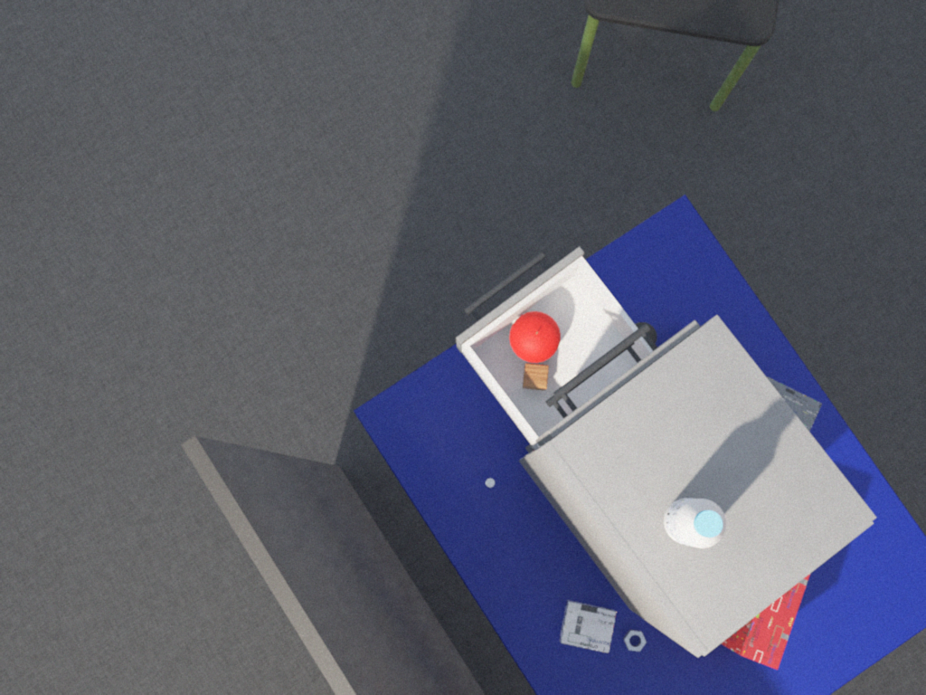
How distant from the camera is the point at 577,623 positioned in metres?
1.805

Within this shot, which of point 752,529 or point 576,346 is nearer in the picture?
point 752,529

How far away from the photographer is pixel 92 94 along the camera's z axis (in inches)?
115.17

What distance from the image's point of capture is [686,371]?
134.3 cm

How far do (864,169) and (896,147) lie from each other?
110 mm

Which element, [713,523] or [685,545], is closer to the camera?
[713,523]

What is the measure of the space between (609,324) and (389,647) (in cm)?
62.7

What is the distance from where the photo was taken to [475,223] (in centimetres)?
287.5

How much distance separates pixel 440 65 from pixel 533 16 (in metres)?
0.288

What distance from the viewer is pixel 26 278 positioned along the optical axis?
2.858m

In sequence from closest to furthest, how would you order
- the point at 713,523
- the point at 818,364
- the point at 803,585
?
1. the point at 713,523
2. the point at 803,585
3. the point at 818,364

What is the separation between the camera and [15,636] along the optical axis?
2.735 m

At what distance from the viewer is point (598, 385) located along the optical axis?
1.737 meters

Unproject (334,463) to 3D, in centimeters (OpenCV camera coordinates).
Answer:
(-33.4, 30.1, 279.1)

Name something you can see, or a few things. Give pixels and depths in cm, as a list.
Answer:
- bottle [695, 522]: 119.8 cm
- box [587, 626]: 180.4 cm

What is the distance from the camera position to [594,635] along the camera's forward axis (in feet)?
5.913

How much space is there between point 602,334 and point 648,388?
0.414 meters

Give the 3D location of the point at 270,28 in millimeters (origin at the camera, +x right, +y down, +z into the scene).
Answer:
(-526, -873, 2950)
